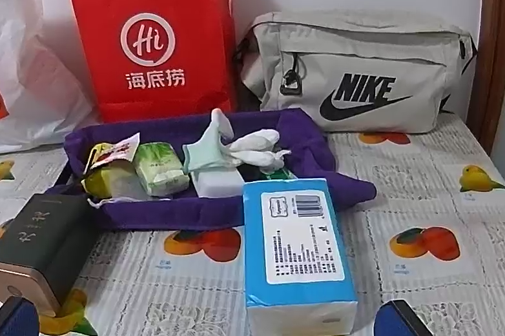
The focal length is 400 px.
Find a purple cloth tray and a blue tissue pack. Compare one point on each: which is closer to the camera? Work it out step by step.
Purple cloth tray: pixel (312, 157), depth ≈ 48.2 cm
Blue tissue pack: pixel (301, 294), depth ≈ 29.5 cm
Depths: 29.5 < 48.2
Closer: blue tissue pack
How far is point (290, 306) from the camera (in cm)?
29.1
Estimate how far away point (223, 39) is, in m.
0.553
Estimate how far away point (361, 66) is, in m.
0.532
